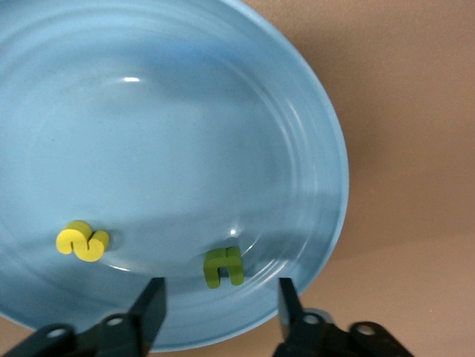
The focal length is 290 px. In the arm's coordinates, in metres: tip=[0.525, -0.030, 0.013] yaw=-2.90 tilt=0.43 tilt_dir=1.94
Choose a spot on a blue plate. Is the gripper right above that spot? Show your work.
Blue plate: at (168, 124)
Spot straight below the gripper: (221, 283)
Gap right in the image ≈ -0.019 m
Gap up in the image ≈ 0.093 m
Image right, in the arm's axes = (cos(yaw), sin(yaw)) = (cos(-2.90), sin(-2.90)) = (-0.971, -0.239)
Image up, in the arm's axes = (-sin(yaw), cos(yaw)) = (0.239, -0.971)
Move = gap right × image right + gap up × image up = -0.019 × (-0.971, -0.239) + 0.093 × (0.239, -0.971) = (0.041, -0.086) m
New position = tip + move = (0.525, -0.030) + (0.041, -0.086) = (0.566, -0.116) m
Distance to move = √(0.041² + (-0.086)²) = 0.095 m
Lined up (within 0.02 m)? 0.095 ≥ 0.02, so no
